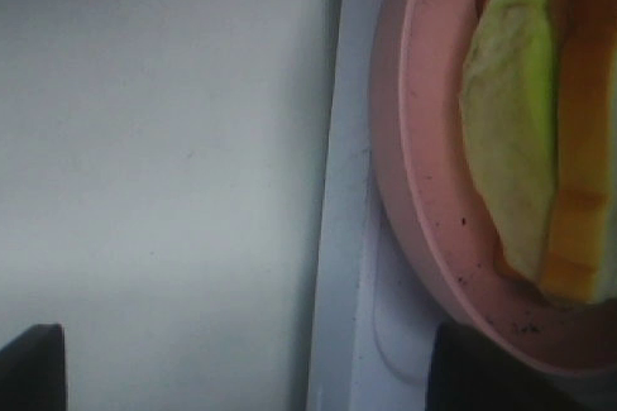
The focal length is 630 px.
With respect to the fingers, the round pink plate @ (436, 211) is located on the right.
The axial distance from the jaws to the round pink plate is 12 cm.
